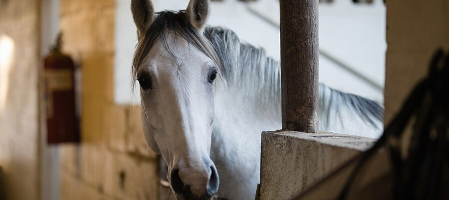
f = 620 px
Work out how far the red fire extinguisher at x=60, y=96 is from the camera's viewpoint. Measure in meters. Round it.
Approximately 3.06 m.

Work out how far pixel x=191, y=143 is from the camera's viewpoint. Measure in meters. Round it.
Approximately 1.51 m.

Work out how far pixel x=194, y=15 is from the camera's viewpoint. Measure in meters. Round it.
Approximately 1.74 m.

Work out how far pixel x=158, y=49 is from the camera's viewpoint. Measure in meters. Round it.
Approximately 1.64 m.

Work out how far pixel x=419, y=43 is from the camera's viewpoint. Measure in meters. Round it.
Approximately 1.22 m.

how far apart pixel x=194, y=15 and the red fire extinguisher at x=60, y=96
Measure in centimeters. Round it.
They're about 152 cm apart.

